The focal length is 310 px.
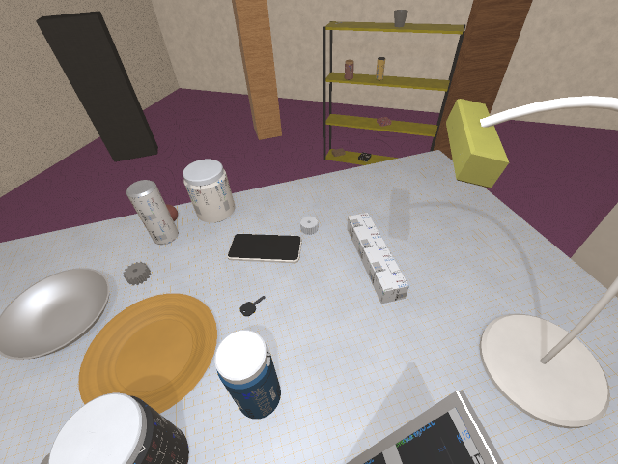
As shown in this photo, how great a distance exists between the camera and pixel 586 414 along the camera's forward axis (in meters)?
0.387

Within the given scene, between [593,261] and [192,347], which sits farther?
[593,261]

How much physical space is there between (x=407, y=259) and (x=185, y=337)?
1.376ft

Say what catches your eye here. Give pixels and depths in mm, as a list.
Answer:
- gear (136, 274): 577 mm
- phone (266, 247): 625 mm
- can (153, 211): 590 mm
- bowl (53, 313): 540 mm

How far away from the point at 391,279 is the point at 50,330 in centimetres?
57.8

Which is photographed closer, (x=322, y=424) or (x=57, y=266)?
(x=322, y=424)

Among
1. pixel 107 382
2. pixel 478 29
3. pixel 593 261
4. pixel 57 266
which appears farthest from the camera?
pixel 593 261

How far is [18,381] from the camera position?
0.464 m

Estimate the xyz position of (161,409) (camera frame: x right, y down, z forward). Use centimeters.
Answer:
(-19.6, 23.5, 41.1)

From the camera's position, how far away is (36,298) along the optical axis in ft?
1.790

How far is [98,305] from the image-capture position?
54.3cm

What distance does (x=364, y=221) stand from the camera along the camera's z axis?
2.043 feet

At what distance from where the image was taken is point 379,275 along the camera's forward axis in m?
0.527

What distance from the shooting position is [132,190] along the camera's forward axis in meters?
0.569

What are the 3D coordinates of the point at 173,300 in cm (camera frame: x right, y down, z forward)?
(-23.5, 11.8, 53.5)

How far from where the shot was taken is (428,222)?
2.193 ft

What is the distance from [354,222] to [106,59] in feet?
8.390

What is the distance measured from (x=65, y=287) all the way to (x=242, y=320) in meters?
0.342
